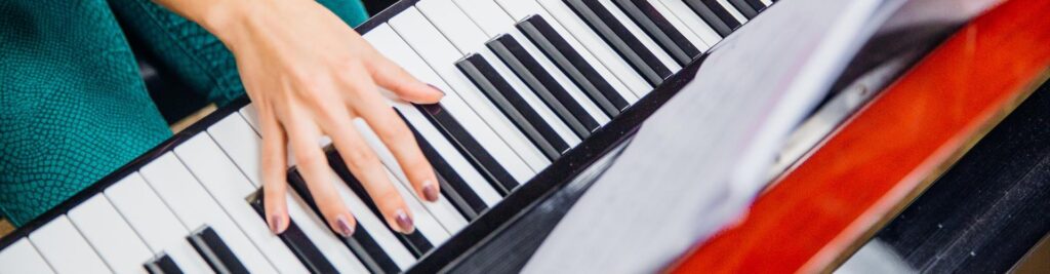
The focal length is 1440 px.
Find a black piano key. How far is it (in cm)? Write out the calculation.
Pixel: (513, 105)
Edges: (463, 57), (561, 153)
Apparent size = √((561 − 463)² + (153 − 57)²) = 137 px
Real size ≈ 9.0 cm
Depth = focal length × real size ÷ apparent size = 1440 × 9.0 ÷ 137 = 94.6 cm
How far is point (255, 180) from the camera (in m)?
0.943
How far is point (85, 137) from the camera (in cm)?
109.0
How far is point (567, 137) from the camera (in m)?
0.940
